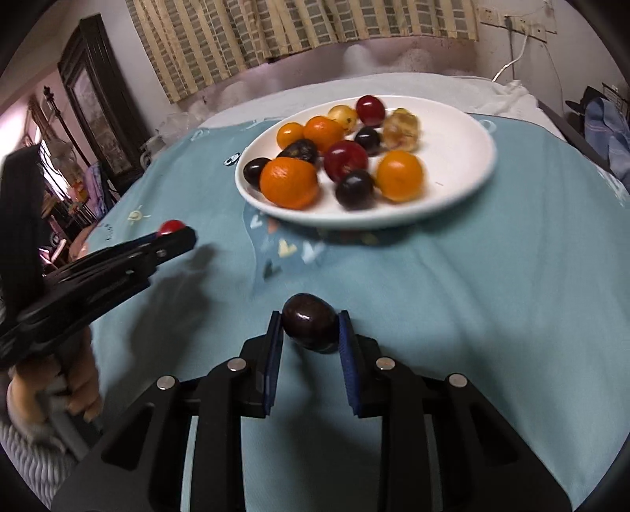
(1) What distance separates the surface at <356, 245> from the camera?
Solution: 6.5 in
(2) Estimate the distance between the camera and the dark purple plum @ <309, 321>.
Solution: 4.4 in
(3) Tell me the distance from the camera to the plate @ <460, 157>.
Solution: 7.0 in
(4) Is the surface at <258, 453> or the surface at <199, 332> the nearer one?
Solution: The surface at <258, 453>
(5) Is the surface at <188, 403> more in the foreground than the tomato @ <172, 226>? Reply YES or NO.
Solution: YES
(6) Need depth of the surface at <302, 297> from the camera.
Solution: 4.7 in
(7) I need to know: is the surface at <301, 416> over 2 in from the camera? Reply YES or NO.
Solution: YES
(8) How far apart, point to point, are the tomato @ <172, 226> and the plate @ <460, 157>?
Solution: 10.1 in
